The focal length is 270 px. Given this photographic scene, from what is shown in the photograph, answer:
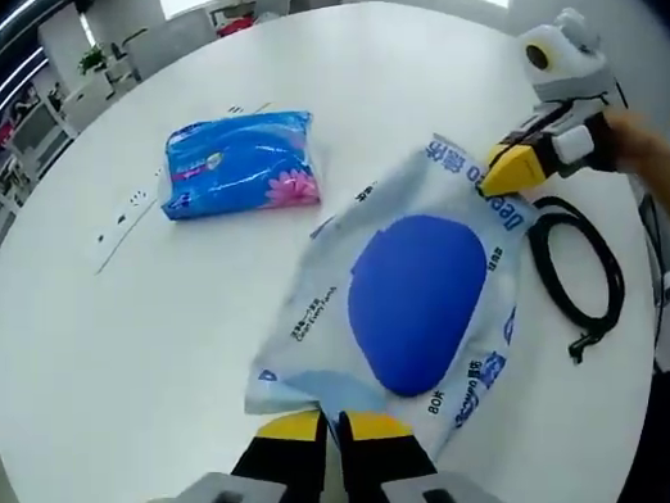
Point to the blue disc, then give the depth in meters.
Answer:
(412, 299), 0.138 meters

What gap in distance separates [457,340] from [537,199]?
184 mm

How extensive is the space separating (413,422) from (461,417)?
0.031 m

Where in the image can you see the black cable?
(574, 280)

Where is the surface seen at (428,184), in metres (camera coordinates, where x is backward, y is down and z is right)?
(-0.168, -0.045, 0.060)

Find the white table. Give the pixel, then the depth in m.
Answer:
[127, 331], 0.165 m

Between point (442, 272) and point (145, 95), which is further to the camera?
point (145, 95)

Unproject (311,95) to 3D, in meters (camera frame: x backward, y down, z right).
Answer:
(-0.317, -0.208, -0.032)

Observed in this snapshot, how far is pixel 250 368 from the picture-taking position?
149mm

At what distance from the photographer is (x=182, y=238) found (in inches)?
8.12

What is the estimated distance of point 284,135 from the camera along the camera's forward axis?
0.601 ft

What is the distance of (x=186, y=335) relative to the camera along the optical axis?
0.534ft

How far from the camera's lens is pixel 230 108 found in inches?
12.55

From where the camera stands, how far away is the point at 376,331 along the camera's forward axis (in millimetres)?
135

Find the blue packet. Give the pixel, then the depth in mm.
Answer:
[239,164], 192 mm

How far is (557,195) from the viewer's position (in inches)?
8.70

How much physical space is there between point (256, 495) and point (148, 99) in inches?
26.87

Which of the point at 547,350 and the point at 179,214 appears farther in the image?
the point at 179,214

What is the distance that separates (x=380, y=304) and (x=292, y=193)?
0.105m

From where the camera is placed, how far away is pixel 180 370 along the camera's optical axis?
150 millimetres

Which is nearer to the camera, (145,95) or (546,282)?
(546,282)
